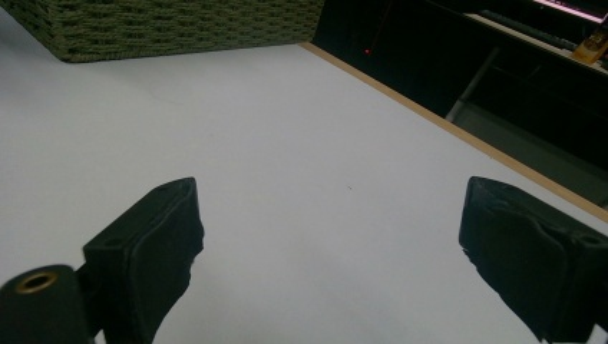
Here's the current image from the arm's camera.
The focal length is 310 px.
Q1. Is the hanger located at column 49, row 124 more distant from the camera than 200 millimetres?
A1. There isn't a hanger in this view.

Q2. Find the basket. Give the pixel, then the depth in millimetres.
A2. column 165, row 27, 319 millimetres

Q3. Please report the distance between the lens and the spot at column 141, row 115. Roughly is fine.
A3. 245 millimetres

